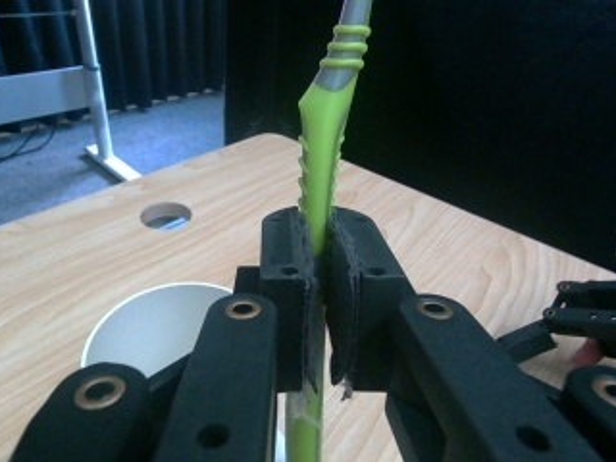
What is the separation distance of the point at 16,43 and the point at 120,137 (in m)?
0.582

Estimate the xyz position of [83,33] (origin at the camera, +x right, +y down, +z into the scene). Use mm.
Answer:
(-774, -682, 1378)

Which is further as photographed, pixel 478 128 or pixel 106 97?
pixel 106 97

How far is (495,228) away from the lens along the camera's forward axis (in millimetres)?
460

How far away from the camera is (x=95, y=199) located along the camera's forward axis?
41.5cm

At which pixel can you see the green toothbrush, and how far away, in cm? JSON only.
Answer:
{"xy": [326, 124], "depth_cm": 8.5}

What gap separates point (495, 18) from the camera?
0.985 metres

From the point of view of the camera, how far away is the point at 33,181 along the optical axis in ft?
5.063

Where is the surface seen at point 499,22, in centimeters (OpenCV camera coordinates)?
(43.4, -47.6, 98.3)

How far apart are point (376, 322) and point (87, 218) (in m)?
0.380

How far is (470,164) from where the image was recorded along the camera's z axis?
1137mm

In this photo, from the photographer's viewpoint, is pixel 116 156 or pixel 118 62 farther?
pixel 118 62

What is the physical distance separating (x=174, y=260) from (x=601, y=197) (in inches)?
39.91

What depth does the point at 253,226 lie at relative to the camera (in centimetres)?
40.7

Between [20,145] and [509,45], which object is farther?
[20,145]

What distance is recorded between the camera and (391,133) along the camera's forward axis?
1.232m

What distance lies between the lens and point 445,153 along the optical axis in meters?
1.163

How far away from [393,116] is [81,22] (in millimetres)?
1088
